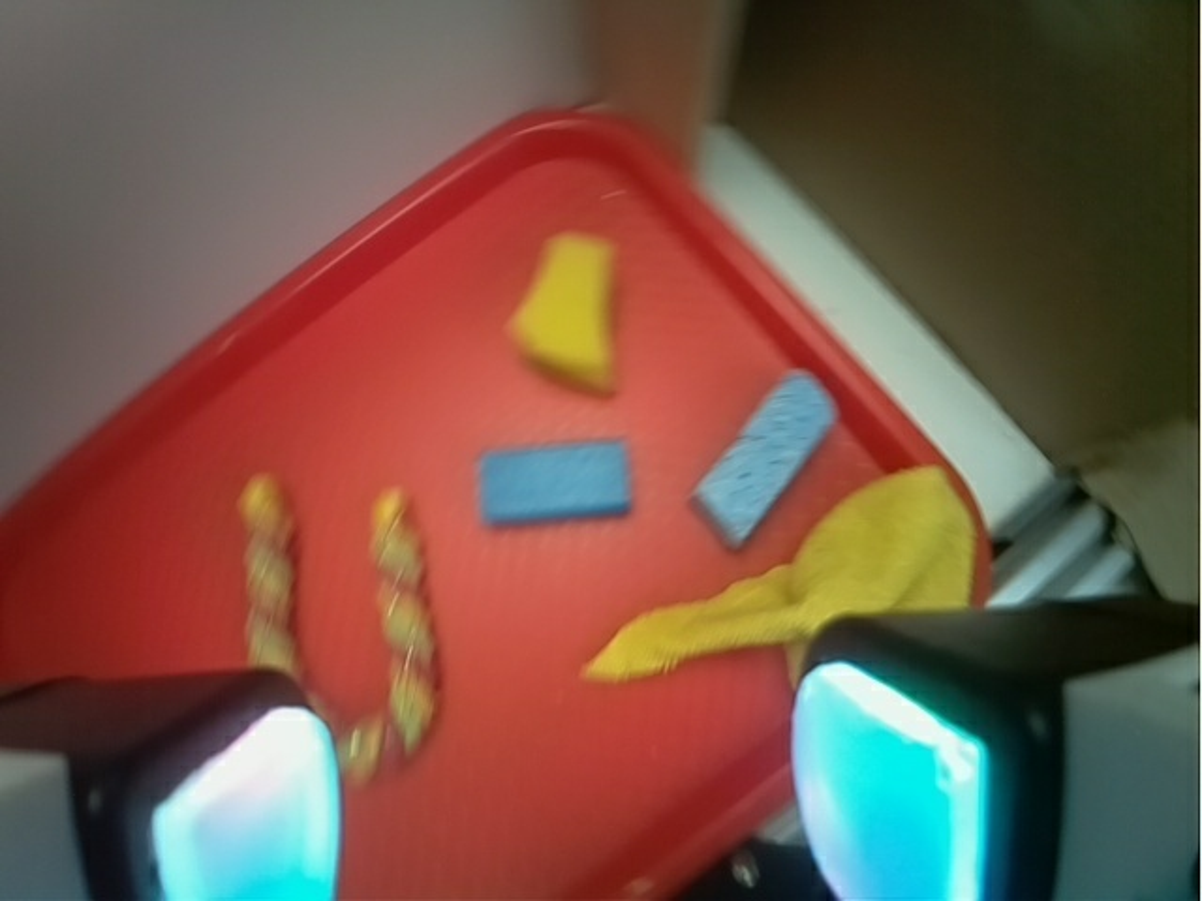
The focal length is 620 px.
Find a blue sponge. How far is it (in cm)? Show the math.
Position in the image: (763, 458)
Edges: (714, 524), (821, 386)
Size in pixels = √((821 − 714)² + (524 − 386)²) = 175 px
Real size ≈ 7.7 cm
Depth = focal length × real size ÷ size in pixels = 620 × 7.7 ÷ 175 = 27.3 cm
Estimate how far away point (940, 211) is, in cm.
24.6
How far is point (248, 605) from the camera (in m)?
0.283
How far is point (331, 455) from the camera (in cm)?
29.6
